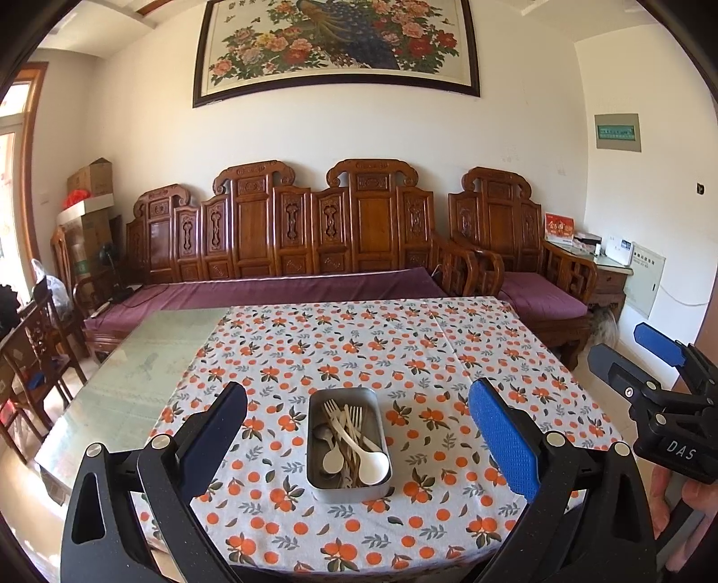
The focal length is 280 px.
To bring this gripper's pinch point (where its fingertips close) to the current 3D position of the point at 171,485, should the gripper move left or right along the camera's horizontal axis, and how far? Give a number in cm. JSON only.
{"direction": "left", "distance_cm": 4.9}

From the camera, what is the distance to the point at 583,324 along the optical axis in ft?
3.596

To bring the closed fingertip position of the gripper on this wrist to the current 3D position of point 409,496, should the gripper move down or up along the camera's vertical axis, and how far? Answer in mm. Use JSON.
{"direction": "down", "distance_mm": 257}

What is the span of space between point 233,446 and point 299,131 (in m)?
1.579

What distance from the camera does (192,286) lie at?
4.695 ft

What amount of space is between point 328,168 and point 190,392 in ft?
4.505

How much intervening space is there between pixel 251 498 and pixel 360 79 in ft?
6.069

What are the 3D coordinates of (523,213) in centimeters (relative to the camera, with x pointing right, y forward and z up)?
(108.6, 150.7, 60.1)

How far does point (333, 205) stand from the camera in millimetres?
1486

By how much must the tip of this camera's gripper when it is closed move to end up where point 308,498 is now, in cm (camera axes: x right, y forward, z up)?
(-7.5, 20.9, -26.0)

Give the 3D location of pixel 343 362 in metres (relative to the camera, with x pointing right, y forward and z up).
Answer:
(-0.035, 0.655, -0.139)

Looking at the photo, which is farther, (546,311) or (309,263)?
(309,263)

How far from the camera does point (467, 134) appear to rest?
1374 mm

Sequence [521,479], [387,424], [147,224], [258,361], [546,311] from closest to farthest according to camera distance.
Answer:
[521,479] < [387,424] < [258,361] < [546,311] < [147,224]

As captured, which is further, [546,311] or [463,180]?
[463,180]

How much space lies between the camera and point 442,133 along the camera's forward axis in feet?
4.519

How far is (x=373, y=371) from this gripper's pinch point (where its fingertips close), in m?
0.505

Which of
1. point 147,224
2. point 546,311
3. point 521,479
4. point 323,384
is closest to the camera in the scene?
point 521,479

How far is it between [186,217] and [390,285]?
1.345m

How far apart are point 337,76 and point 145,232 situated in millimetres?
1612

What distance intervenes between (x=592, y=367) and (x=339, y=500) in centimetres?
36.3

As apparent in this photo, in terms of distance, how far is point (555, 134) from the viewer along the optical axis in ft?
4.348

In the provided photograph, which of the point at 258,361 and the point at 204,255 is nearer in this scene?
the point at 258,361

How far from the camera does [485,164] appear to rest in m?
1.454

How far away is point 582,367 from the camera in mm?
1208

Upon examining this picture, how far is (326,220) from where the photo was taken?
1.501 meters

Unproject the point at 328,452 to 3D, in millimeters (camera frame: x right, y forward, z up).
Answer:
(-52, 421, -251)
